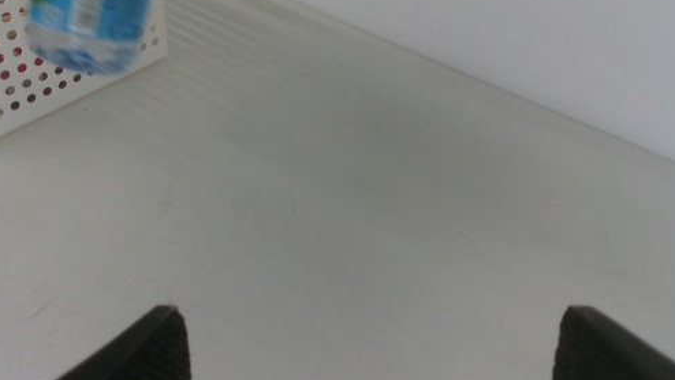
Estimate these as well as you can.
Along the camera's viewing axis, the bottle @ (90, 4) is 0.341m out.
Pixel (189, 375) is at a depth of 0.119m.
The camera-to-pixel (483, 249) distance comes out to 0.488m.
